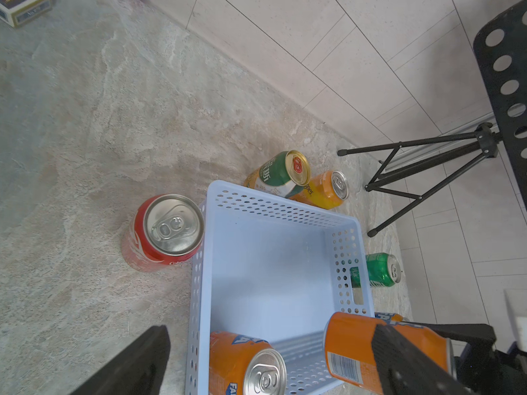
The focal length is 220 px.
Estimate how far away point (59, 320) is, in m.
0.216
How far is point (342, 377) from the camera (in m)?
0.213
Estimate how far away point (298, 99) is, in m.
0.593
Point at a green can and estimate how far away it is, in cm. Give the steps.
Position in the image: (282, 177)
Opposite edges: (267, 161), (292, 195)
Size in the image = √((292 − 267)² + (195 − 161)²) = 42 px
Physical size ≈ 6.2 cm
Distance from the camera = focal length × physical size / size in the image = 220 × 6.2 / 42 = 32.5 cm
